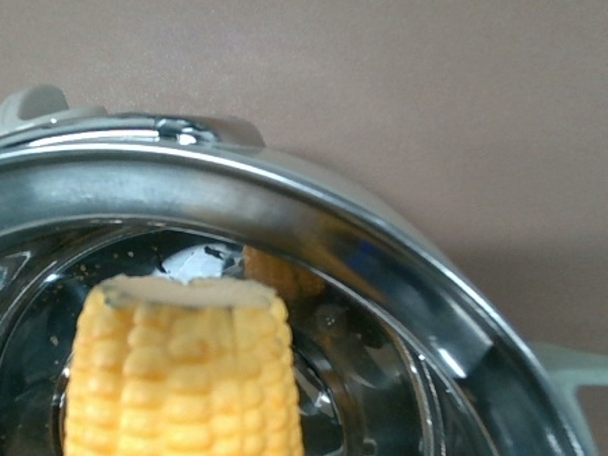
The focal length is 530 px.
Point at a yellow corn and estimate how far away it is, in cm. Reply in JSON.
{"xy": [176, 452], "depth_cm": 9.8}
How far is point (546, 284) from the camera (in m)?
0.23
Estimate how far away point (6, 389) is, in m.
0.19
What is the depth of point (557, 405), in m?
0.12
